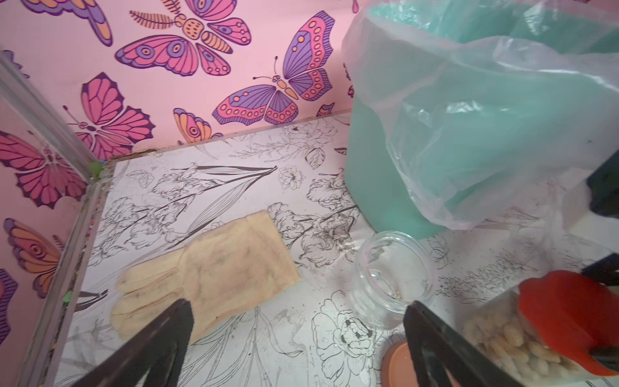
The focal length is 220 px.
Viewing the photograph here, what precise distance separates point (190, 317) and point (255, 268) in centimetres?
24.5

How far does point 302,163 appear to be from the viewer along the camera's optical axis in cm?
47.5

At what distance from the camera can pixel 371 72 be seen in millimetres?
228

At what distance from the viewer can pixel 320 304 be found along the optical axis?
0.991 feet

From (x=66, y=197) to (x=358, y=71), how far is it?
580 mm

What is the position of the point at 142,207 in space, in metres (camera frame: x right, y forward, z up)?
(-0.292, 0.407, -0.031)

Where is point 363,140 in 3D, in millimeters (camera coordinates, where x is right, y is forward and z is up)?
(93, 316, 66)

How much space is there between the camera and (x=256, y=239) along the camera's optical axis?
0.355 m

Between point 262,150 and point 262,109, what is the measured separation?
0.119m

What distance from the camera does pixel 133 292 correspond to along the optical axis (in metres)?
0.304

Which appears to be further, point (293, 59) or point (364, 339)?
point (293, 59)

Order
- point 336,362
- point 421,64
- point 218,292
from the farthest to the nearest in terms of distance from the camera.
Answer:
point 218,292
point 336,362
point 421,64

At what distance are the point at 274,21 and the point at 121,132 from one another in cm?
40.0

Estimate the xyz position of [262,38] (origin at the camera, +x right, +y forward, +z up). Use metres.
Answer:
(-0.075, 0.451, 0.294)

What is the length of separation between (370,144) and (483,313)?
0.228 metres

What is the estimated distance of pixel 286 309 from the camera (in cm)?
29.9

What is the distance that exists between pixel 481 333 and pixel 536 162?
0.191 m

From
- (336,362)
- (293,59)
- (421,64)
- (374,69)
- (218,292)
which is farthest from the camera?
(293,59)

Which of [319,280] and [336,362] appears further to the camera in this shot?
[319,280]

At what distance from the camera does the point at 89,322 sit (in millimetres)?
290

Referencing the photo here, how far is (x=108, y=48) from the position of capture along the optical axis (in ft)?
1.258

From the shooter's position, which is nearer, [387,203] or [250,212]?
[387,203]

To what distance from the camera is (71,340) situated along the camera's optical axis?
0.278 metres
